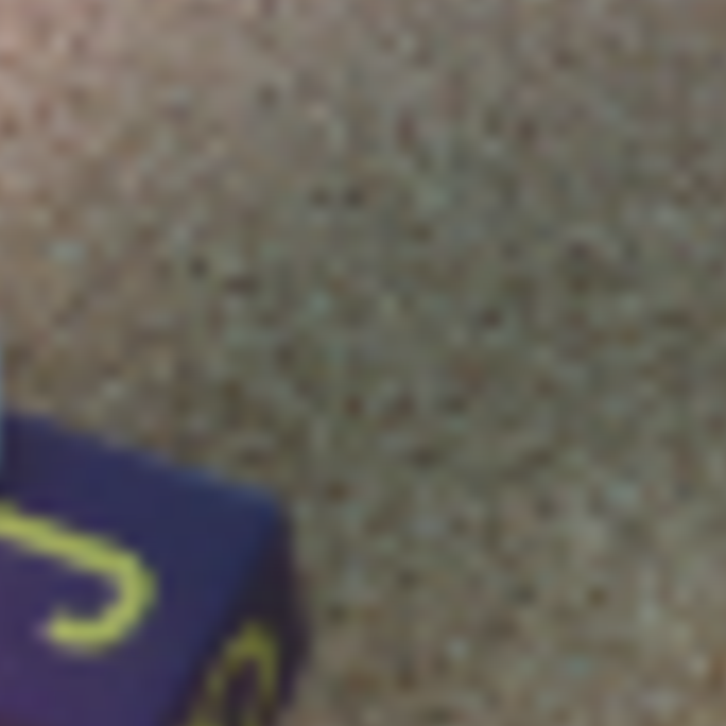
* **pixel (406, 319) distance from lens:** 24.7 cm.
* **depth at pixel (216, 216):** 26.0 cm.
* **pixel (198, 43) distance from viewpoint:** 28.3 cm.
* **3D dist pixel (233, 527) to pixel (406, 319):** 6.7 cm.
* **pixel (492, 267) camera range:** 25.1 cm.
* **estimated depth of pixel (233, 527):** 18.7 cm.
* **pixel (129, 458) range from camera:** 19.3 cm.
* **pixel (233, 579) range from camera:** 18.4 cm.
